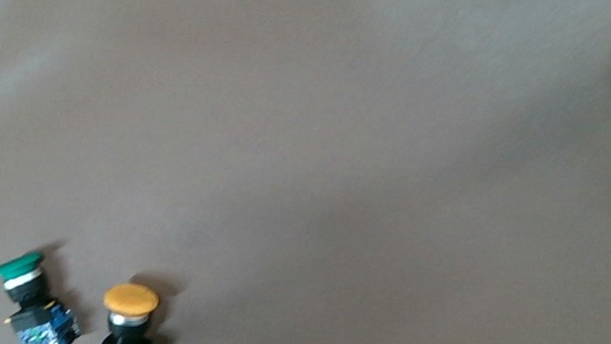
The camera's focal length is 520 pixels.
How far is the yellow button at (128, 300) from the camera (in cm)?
36.3
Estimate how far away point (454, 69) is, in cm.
30.2
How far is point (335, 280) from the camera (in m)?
0.351
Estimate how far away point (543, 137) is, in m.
0.297
